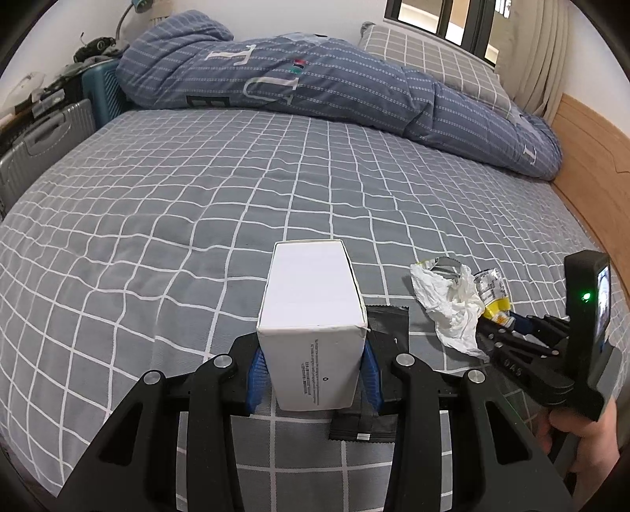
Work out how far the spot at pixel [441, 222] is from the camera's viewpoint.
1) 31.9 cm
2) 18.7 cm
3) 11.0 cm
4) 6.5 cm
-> 1) 31.9 cm
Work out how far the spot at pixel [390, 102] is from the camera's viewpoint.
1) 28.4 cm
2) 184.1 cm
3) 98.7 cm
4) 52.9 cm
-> 4) 52.9 cm
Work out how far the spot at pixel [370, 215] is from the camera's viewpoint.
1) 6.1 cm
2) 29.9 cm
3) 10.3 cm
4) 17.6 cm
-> 2) 29.9 cm
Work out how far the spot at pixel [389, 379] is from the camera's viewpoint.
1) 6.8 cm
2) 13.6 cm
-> 1) 6.8 cm
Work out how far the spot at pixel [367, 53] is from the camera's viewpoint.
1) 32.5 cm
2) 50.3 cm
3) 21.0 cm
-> 2) 50.3 cm
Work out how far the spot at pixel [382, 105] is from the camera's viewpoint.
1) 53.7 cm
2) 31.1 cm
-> 1) 53.7 cm
